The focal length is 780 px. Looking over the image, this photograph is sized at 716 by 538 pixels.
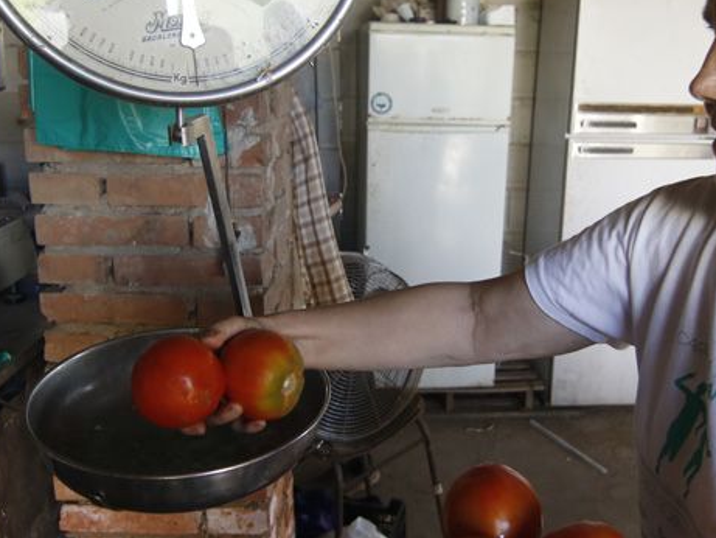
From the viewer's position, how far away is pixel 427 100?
10.3 ft

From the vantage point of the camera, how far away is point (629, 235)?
97cm

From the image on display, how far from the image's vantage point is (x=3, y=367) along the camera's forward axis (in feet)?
4.29

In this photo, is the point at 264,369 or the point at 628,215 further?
the point at 628,215

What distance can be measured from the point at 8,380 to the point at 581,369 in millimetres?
2620

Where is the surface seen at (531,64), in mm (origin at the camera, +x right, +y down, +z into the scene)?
(815, -955, 3551)

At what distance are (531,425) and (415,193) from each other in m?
1.14

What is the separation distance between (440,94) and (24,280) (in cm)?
194

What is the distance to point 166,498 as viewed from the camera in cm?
65

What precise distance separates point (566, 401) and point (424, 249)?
95cm

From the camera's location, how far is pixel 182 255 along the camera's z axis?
1.33 m

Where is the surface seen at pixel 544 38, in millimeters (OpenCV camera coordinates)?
(848, -1047, 3442)

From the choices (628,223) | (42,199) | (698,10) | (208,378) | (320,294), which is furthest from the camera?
(698,10)

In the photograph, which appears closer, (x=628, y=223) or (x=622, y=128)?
(x=628, y=223)

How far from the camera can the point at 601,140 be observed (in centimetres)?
313

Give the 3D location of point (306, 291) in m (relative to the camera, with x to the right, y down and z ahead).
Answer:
(-0.13, 0.06, 2.03)

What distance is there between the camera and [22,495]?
1.45 metres

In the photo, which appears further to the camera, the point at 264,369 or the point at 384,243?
the point at 384,243

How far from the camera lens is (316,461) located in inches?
77.6

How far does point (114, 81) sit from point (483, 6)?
2842 mm

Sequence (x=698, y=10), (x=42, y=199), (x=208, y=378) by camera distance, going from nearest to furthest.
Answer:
1. (x=208, y=378)
2. (x=42, y=199)
3. (x=698, y=10)

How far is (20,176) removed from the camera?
3315mm

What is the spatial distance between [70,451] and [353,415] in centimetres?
127
